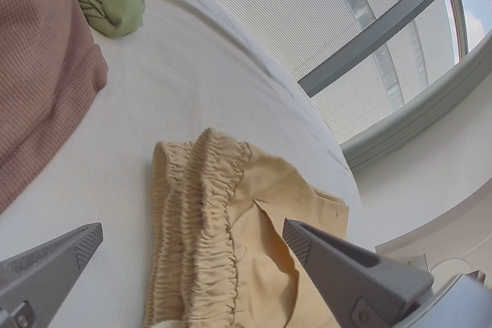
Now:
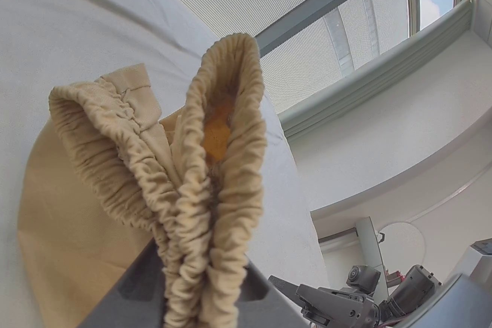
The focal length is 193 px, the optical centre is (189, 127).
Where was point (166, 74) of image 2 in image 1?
[272, 98]
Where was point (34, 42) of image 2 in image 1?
[183, 50]
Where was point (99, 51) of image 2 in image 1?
[228, 69]
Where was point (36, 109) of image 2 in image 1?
[206, 113]
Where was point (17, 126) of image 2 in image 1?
[196, 126]
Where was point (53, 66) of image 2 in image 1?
[205, 76]
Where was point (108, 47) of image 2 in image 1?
[232, 67]
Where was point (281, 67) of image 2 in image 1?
[341, 98]
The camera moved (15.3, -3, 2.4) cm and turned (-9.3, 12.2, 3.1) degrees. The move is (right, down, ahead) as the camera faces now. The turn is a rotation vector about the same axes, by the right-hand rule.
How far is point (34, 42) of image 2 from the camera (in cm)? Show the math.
Match in image 1: (183, 50)
Lens distortion: too large to triangulate
Estimated depth ≈ 21.9 cm
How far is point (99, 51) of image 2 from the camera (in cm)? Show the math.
Match in image 1: (228, 69)
Lens distortion: too large to triangulate
Estimated depth ≈ 31.2 cm
